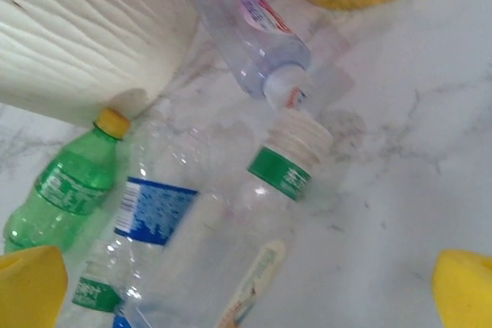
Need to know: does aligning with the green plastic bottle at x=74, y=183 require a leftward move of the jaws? Yes.
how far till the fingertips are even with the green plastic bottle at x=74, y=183 8.1 in.
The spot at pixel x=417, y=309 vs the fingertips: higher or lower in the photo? Lower.
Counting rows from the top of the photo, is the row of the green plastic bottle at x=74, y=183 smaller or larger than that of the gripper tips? Smaller.
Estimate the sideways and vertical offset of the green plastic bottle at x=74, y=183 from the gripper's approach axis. Left by 6.1 in; down by 4.4 in.
